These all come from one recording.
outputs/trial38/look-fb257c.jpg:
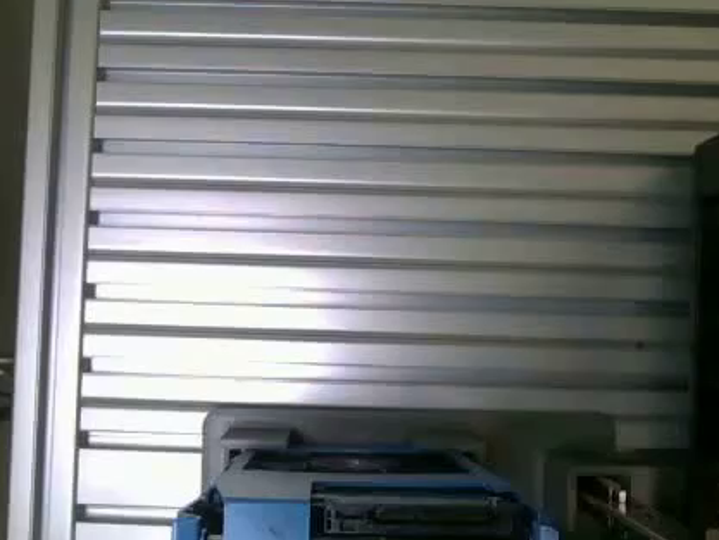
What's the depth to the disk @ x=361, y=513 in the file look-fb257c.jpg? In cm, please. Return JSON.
{"result_cm": 20.4}
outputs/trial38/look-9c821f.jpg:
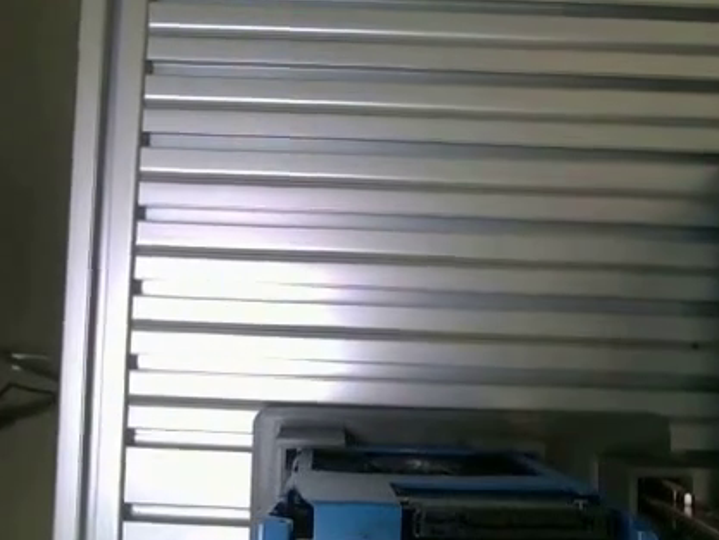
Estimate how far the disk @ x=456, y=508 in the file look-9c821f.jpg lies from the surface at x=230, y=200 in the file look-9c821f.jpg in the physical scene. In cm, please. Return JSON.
{"result_cm": 21.5}
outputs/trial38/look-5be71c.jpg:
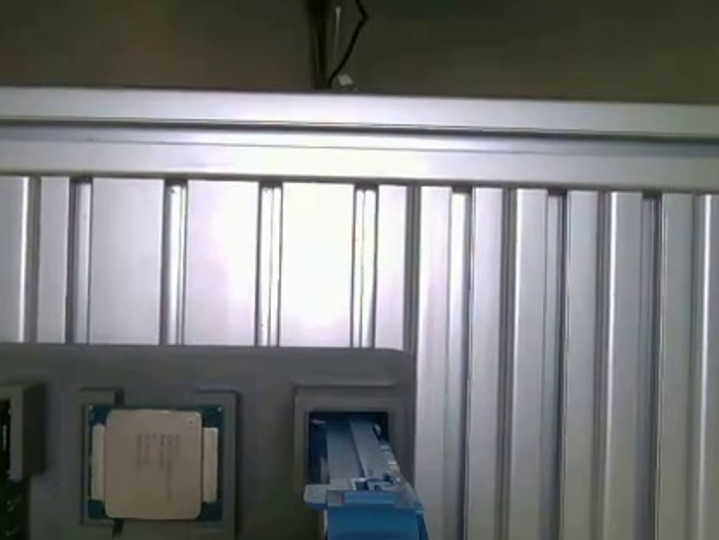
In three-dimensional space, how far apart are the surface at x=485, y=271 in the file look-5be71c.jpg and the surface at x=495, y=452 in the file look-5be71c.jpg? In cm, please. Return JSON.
{"result_cm": 7.5}
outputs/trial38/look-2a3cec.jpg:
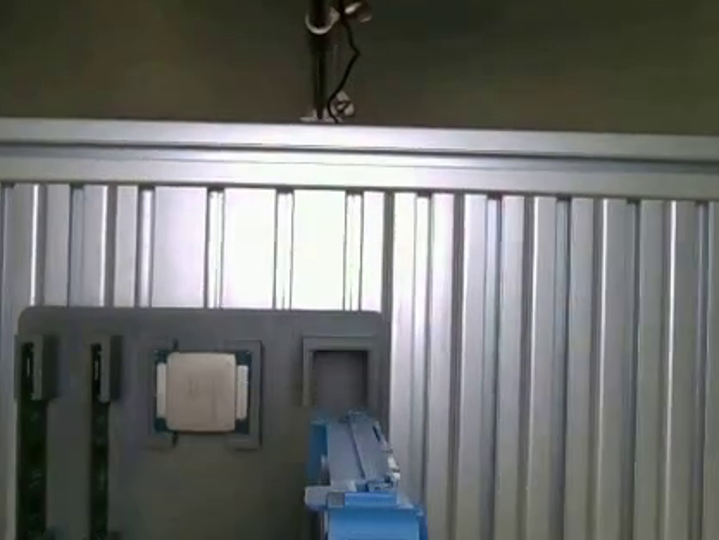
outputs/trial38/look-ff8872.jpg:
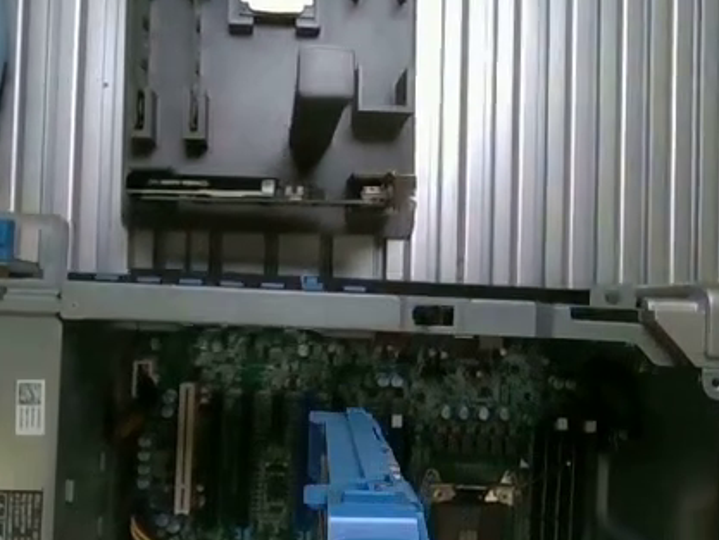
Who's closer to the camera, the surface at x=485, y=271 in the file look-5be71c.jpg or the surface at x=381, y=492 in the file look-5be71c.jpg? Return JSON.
{"result": "surface at x=381, y=492 in the file look-5be71c.jpg"}
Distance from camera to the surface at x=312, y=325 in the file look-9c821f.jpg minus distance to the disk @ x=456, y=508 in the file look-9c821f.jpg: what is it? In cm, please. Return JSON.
{"result_cm": 15.1}
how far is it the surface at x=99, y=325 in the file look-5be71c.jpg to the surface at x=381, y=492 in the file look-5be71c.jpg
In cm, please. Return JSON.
{"result_cm": 18.4}
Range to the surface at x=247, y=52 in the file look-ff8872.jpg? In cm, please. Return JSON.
{"result_cm": 48.0}
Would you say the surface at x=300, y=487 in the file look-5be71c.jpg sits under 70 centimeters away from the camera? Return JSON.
{"result": true}
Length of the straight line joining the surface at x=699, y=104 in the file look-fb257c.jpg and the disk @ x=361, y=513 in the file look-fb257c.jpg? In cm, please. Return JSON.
{"result_cm": 30.0}
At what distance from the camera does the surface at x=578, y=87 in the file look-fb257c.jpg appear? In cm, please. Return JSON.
{"result_cm": 37.8}
